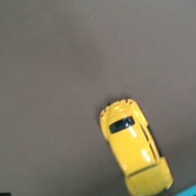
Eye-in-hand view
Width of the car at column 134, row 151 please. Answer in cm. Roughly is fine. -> roughly 4 cm
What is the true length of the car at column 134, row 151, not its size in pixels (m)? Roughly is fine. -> That's around 0.11 m.
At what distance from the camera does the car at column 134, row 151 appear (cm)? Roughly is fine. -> Its depth is about 31 cm.
